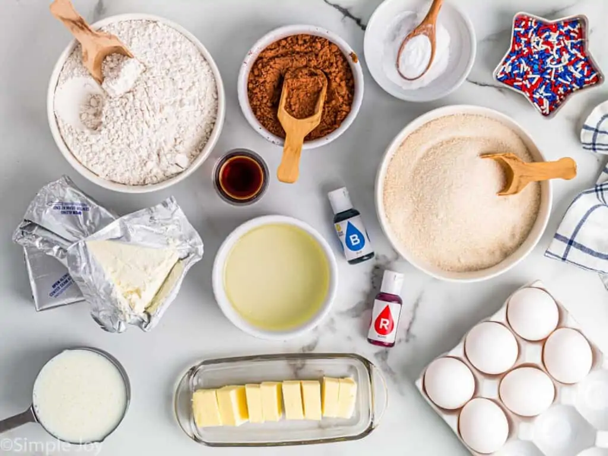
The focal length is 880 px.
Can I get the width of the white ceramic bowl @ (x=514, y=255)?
0.159 metres or so.

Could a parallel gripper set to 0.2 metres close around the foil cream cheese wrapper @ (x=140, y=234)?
Yes

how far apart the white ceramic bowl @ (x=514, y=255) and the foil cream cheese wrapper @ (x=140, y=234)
Close to 0.335 metres.

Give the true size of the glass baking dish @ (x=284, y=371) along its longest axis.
Around 0.203 metres, longest side.

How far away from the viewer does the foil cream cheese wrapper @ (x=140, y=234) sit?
Roughly 0.762 metres from the viewpoint.

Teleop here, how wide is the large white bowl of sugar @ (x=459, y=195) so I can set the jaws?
I'd say 0.159 metres.

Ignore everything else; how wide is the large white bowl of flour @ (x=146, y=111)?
roughly 0.157 metres

